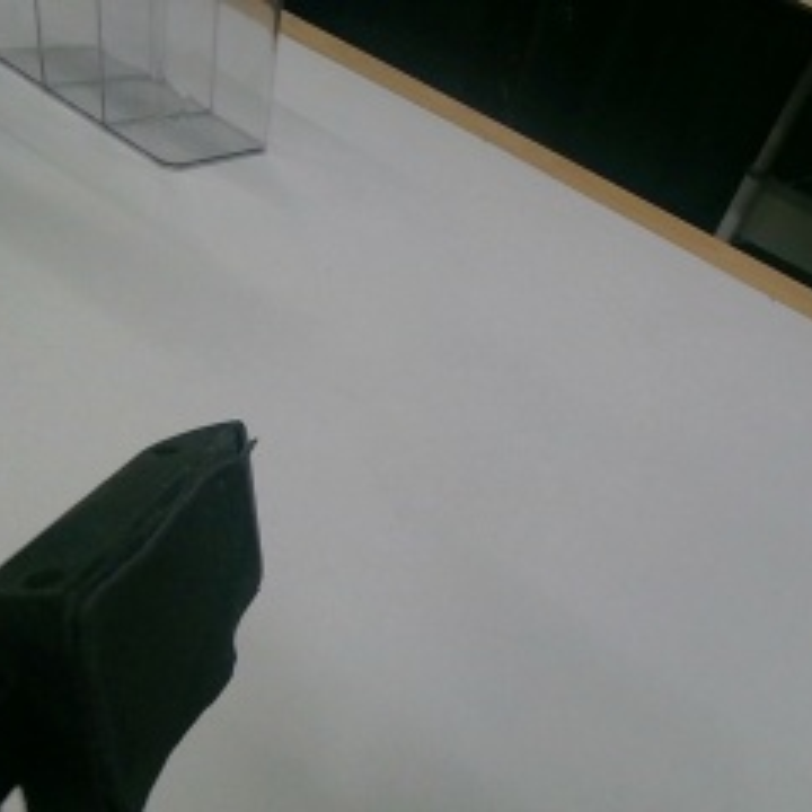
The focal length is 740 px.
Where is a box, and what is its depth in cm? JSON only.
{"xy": [143, 79], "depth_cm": 29.6}
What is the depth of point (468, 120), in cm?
54.3
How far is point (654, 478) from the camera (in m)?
0.26
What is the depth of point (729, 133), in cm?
157.8
